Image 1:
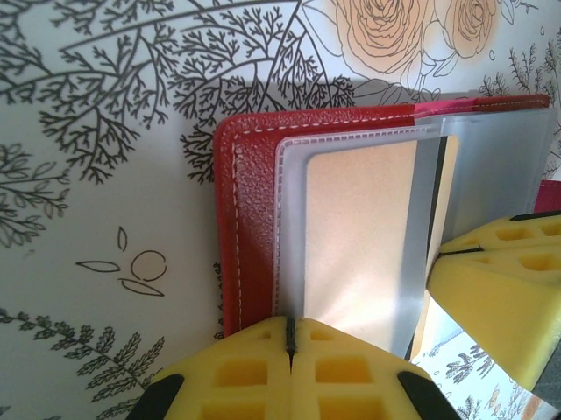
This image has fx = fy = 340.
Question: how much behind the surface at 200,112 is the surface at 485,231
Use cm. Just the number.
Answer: 5

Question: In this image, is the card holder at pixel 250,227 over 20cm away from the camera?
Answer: No.

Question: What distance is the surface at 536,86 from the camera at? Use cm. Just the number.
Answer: 15

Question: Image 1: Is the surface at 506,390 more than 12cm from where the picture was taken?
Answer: Yes.

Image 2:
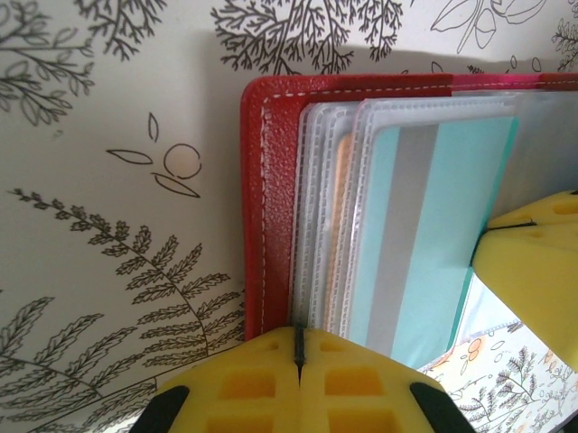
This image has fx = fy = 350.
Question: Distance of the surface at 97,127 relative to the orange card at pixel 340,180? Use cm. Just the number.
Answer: 5

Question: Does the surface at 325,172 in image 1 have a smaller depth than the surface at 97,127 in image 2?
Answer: No.

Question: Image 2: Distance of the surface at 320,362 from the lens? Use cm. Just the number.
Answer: 7

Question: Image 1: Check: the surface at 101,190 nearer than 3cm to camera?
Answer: No.

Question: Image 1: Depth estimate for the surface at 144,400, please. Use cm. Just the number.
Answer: 6

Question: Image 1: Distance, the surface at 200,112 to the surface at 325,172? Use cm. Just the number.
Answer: 3

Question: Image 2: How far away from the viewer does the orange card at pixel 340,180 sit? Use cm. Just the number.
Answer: 8

